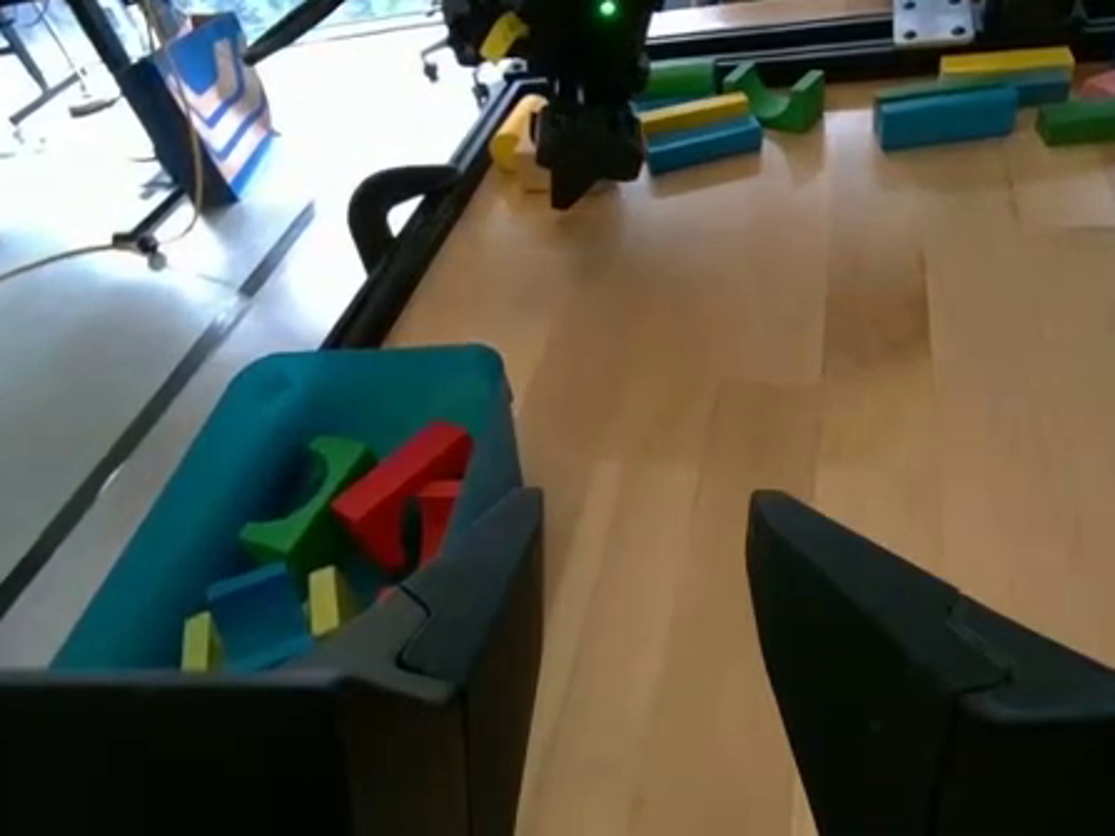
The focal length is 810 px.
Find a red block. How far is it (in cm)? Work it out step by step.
Location: (432, 457)
Endpoints: (360, 544), (467, 436)
Apparent span = sqrt((467 - 360)**2 + (544 - 436)**2) = 152 px
Actual span ~ 6.3 cm
Depth = focal length * actual span / apparent span = 810 * 6.3 / 152 = 33.6 cm
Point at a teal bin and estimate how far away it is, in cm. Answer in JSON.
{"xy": [365, 395], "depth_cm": 36.1}
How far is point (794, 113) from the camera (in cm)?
52.8
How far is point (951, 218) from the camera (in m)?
0.435
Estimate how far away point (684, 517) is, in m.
0.329
